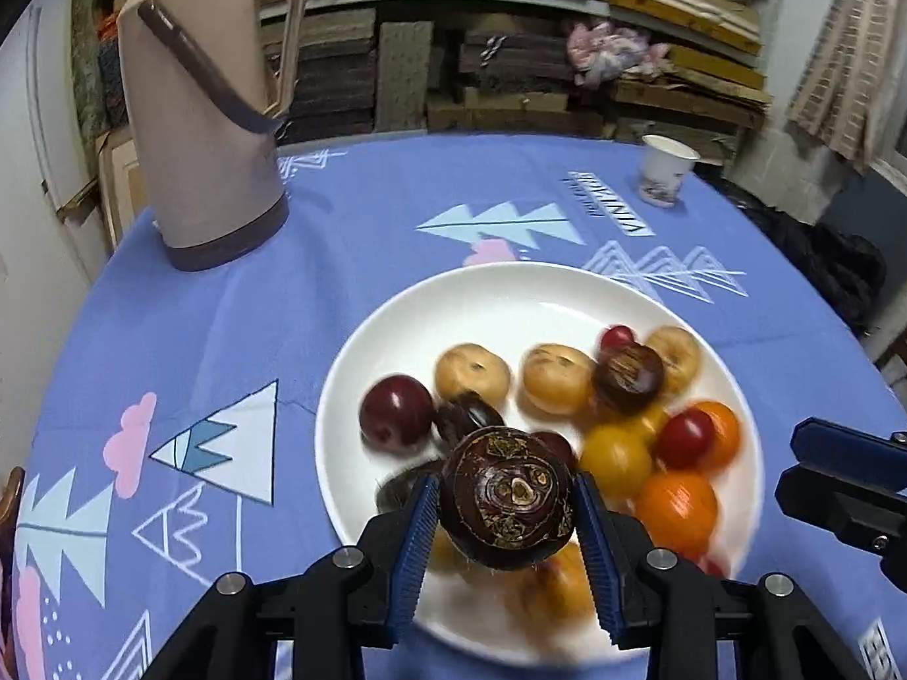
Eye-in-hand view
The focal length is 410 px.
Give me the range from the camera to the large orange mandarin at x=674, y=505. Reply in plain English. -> From the lens, the large orange mandarin at x=674, y=505 is about 0.173 meters away.
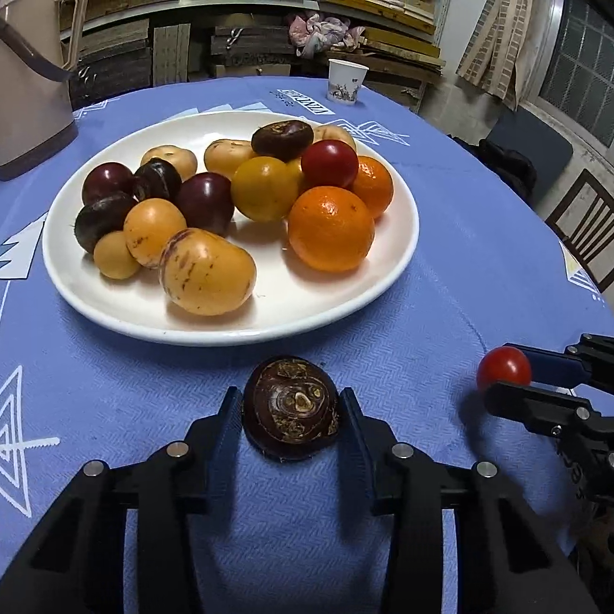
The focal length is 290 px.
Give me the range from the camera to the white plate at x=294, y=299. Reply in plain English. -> From the lens, the white plate at x=294, y=299 is about 0.153 meters away.
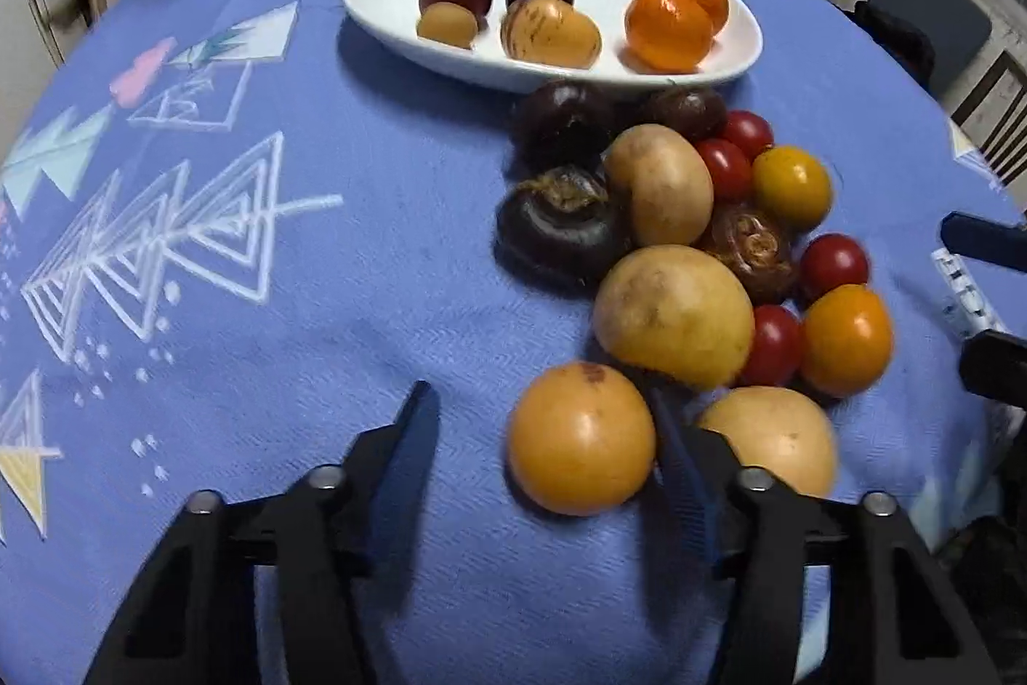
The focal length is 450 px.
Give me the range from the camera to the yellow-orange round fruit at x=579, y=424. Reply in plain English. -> From the lens, the yellow-orange round fruit at x=579, y=424 is about 0.097 meters away.
